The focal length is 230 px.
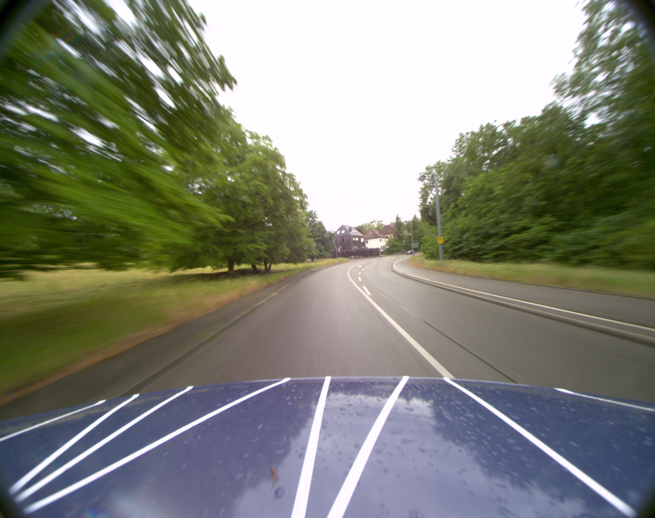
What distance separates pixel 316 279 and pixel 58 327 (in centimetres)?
1350

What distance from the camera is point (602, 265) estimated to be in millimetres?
10588

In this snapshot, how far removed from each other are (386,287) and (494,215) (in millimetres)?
12628

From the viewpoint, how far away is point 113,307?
6990 mm

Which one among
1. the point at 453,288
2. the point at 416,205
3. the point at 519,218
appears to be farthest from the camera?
the point at 416,205

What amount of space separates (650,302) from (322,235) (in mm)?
50443

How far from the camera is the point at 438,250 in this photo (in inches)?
1076

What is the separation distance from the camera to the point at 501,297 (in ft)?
26.8

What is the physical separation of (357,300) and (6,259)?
10370mm

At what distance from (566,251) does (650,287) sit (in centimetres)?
813

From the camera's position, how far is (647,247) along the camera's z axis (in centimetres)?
884

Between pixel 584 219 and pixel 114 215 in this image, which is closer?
pixel 114 215

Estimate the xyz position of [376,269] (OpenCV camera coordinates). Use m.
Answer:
(5.78, 0.99, 27.78)

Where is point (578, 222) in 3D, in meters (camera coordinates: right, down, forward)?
(15.88, -2.48, 14.65)

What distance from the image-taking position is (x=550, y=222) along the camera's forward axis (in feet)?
47.7

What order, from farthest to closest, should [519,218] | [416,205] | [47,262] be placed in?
[416,205] > [519,218] > [47,262]

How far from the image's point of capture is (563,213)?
57.0ft

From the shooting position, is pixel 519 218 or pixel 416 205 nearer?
pixel 519 218

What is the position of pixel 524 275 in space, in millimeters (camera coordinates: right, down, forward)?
(9094, 655, 10694)

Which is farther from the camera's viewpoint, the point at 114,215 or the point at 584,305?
the point at 584,305

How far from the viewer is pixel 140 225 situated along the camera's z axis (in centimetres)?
339

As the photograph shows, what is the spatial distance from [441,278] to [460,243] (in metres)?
8.68

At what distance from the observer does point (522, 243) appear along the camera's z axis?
15.9 metres
